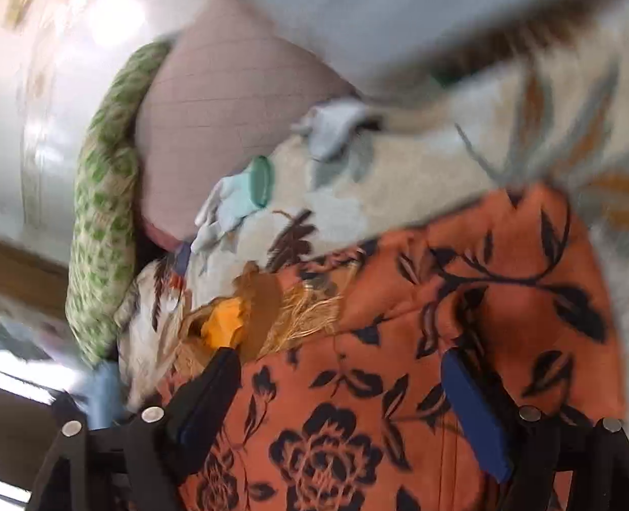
Is the surface at column 309, row 276 nearer the camera than the surface at column 308, row 372, or is it the reverse? Reply in plain English.
=> Looks like the surface at column 308, row 372.
what is distance between the surface at column 120, row 309 and the surface at column 229, row 277
Reply in plain English.
=> About 42.7 cm, straight-line.
Is the surface at column 137, row 107 nearer the camera than the surface at column 284, row 141 is?
=> No
Is the camera closer to the surface at column 335, row 262 than to the surface at column 120, row 309?
=> Yes
what is distance of the surface at column 229, row 277 to the camera
Reply in plain English.
=> The camera is 33.4 cm from the surface at column 229, row 277.
Say how far the surface at column 137, row 107 is from the surface at column 284, row 141. Reply in plain English.
=> About 28.8 cm, straight-line.
